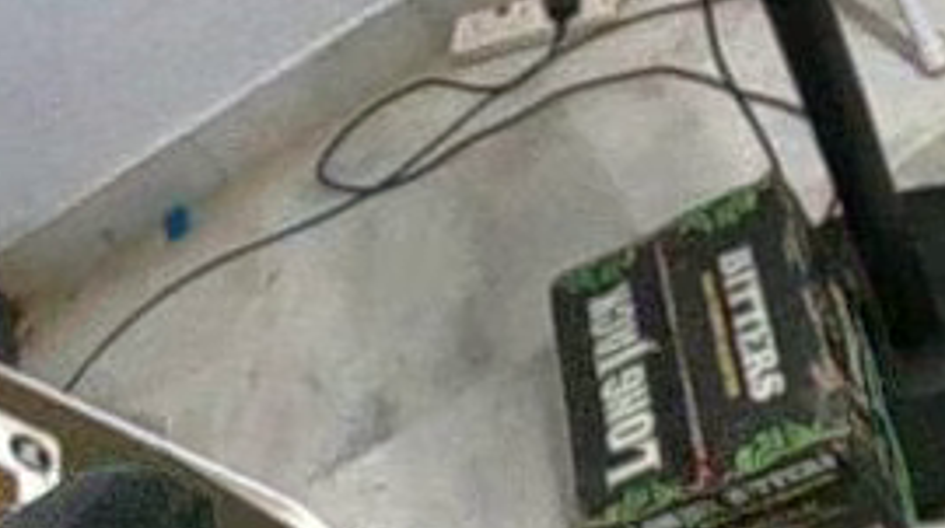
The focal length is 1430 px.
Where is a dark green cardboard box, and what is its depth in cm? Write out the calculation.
Pixel: (740, 473)
Edges: (577, 451), (869, 353)
Apparent size = √((869 − 577)² + (451 − 353)²) = 308 px
Actual size ≈ 20.1 cm
Depth = focal length × actual size ÷ apparent size = 1430 × 20.1 ÷ 308 = 93.3 cm
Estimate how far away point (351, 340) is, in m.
1.256
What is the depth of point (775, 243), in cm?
92.4
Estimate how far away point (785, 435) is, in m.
0.858
